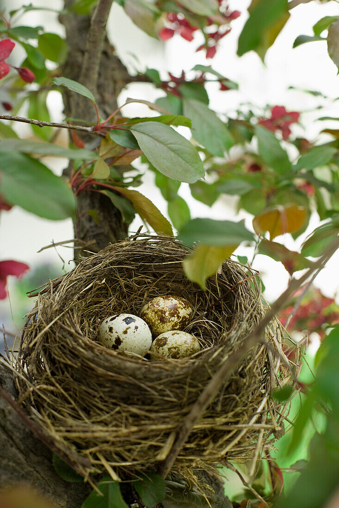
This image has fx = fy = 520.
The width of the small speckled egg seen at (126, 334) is 2.2 cm.
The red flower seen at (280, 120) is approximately 3.4 cm in width.
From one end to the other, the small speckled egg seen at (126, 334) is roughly 3.1 cm.
